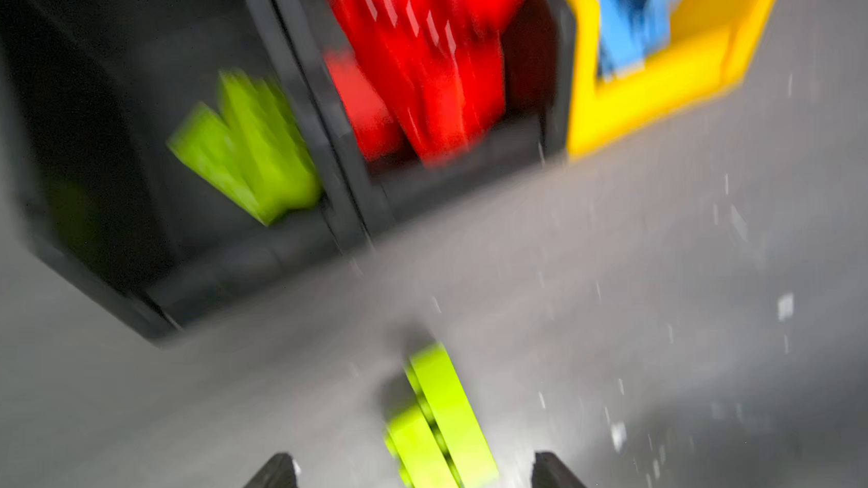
the lime green lego located at [433, 376] span across: 0.8 in.
the lime green lego located at [433, 376] distance from viewpoint: 7.0 in.
Euclidean distance the lime green lego located at [433, 376] to the bin located at [107, 57]: 10.4 in.
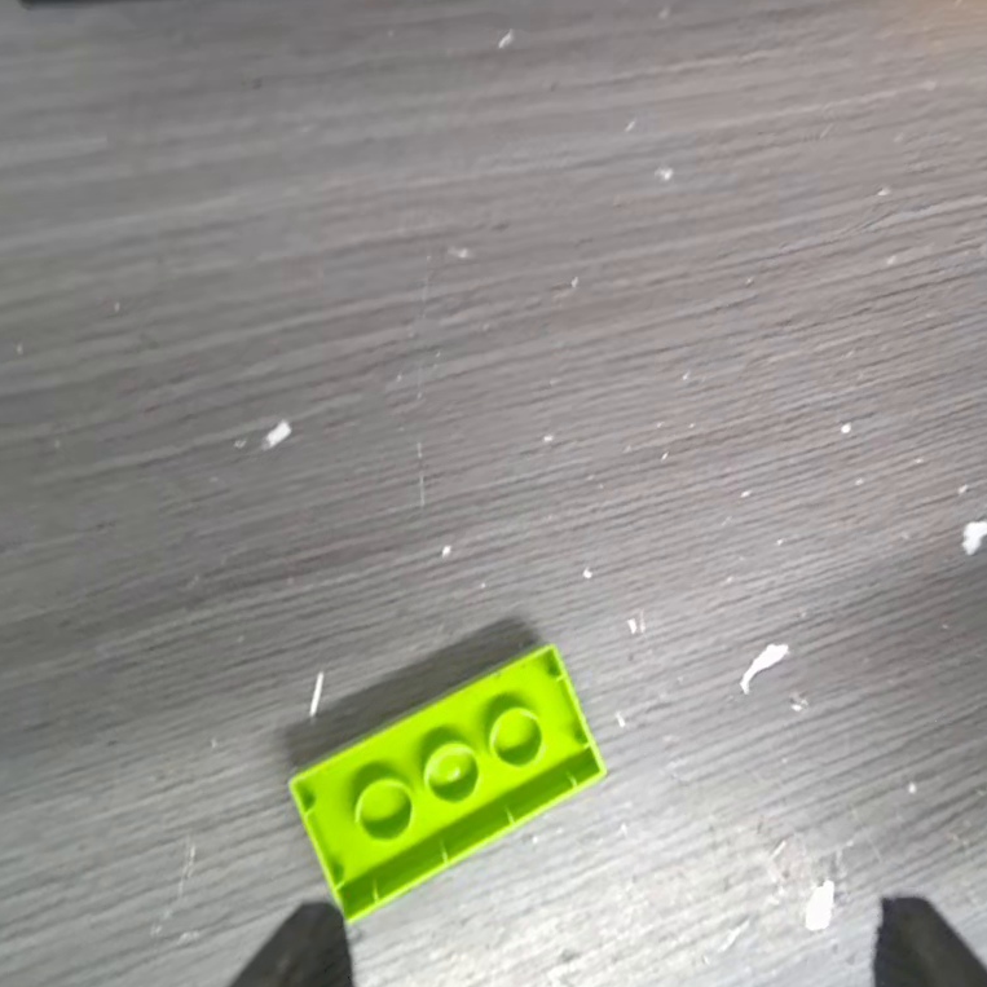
the lime green lego located at [489, 756] distance from viewpoint: 7.9 in.
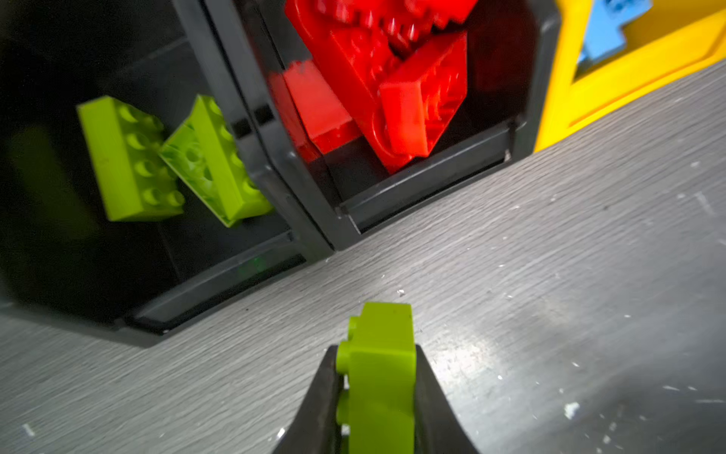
the bin located at [641, 71] distance from viewpoint: 5.1 in.
